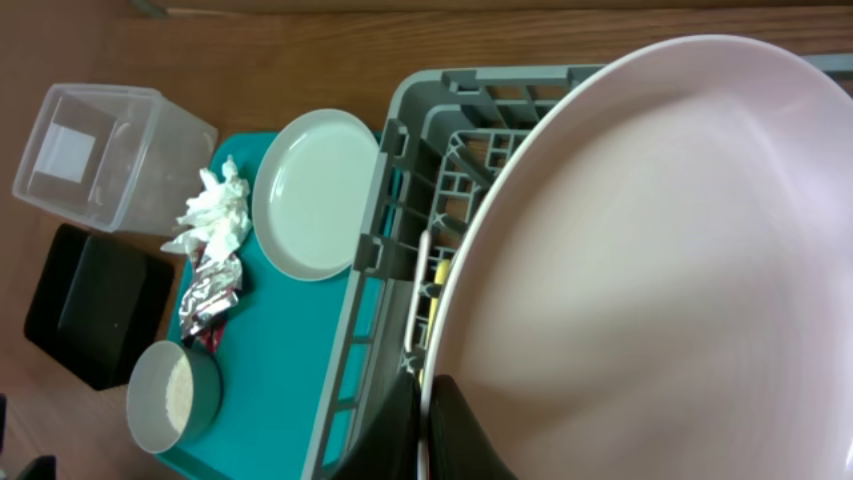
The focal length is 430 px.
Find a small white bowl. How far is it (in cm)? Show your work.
Position in the image: (155, 434)
Edge pixels: (173, 343), (173, 444)
Apparent size = 444 - 343 = 101 px
Real size ≈ 11.6 cm
Depth = focal length · real size / apparent size = 430 · 11.6 / 101 = 49.4 cm
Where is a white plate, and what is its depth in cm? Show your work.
Position in the image: (315, 172)
Edge pixels: (291, 276), (330, 110)
Apparent size = √((330 - 291)² + (276 - 110)²) = 171 px
Real size ≈ 18.8 cm
Depth = focal length · real size / apparent size = 430 · 18.8 / 171 = 47.3 cm
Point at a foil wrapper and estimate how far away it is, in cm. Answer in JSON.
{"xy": [208, 299], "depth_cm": 49.6}
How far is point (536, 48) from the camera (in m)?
0.414
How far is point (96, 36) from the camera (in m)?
0.821
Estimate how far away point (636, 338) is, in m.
0.136
